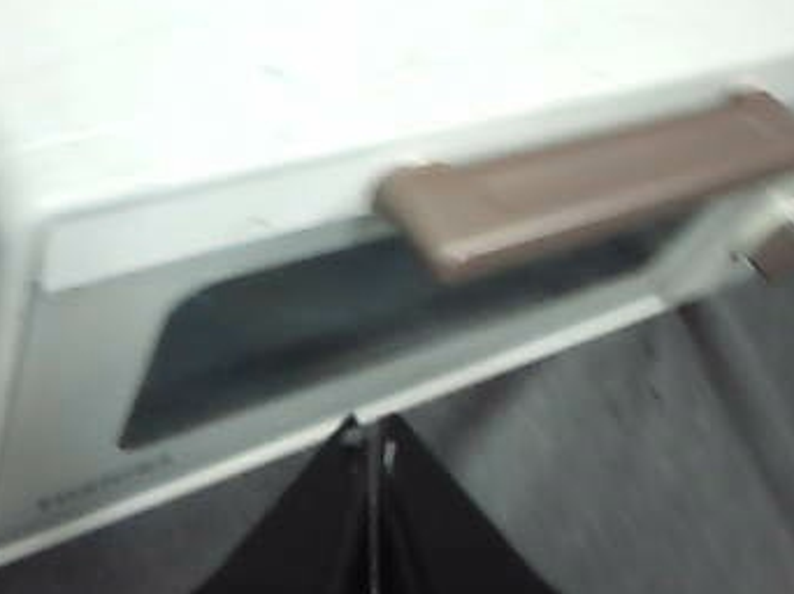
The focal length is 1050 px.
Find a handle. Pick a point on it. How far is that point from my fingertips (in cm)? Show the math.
Where the fingertips would meet: pixel (383, 449), depth ≈ 12.3 cm
Handle: pixel (488, 216), depth ≈ 23.5 cm
Ahead = object depth - fingertip depth = 23.5 - 12.3 = 11.2 cm
Right of the fingertips ≈ 2.4 cm
Down from the fingertips ≈ -2.5 cm
Straight-line distance = √(ahead² + right² + down²) = √(11.2² + 2.4² + (-2.5)²) = 11.7 cm
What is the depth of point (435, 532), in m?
0.100
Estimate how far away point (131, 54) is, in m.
0.209
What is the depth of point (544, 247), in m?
0.243
